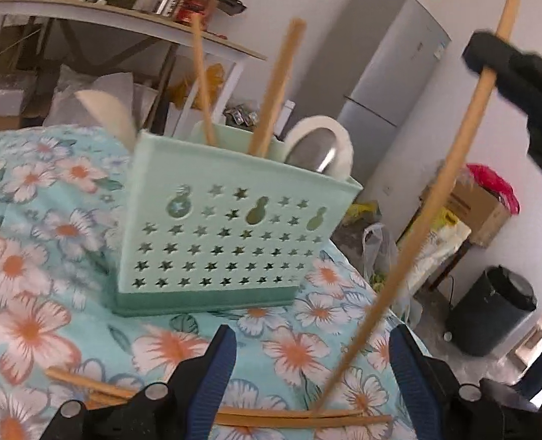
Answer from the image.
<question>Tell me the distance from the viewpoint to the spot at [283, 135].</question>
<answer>2260mm</answer>
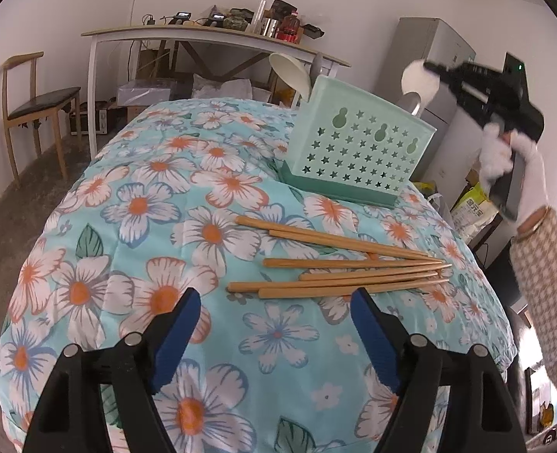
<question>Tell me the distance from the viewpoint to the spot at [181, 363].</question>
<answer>104mm</answer>
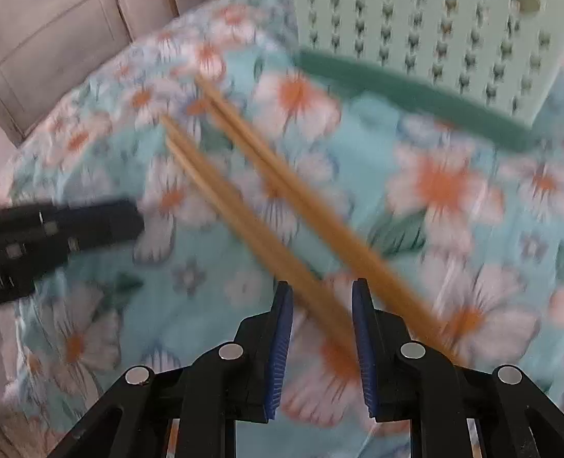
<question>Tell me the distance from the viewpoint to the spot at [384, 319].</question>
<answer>91mm</answer>
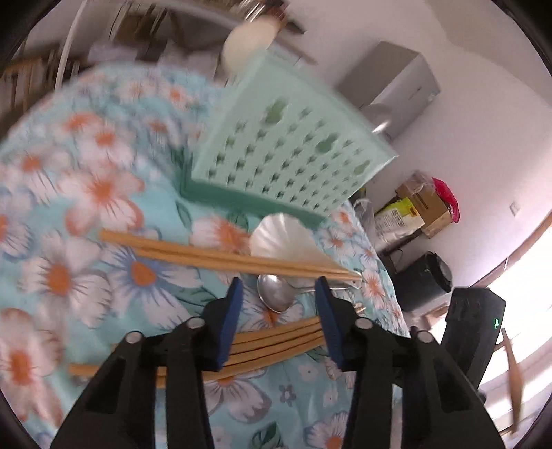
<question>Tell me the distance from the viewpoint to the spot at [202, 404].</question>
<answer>44mm</answer>
